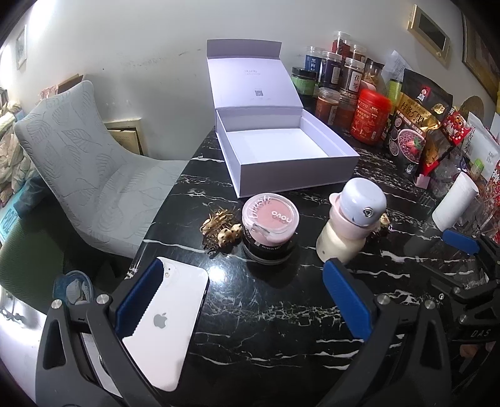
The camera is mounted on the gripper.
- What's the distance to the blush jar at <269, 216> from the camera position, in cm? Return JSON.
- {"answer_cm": 18.6}
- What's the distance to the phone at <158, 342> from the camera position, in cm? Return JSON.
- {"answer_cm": 13.8}
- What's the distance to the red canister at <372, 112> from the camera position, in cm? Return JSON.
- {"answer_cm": 39.7}
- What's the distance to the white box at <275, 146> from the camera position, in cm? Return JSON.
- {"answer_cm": 39.8}
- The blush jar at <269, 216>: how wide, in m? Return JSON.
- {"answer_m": 0.050}
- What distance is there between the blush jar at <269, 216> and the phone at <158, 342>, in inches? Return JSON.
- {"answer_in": 6.8}
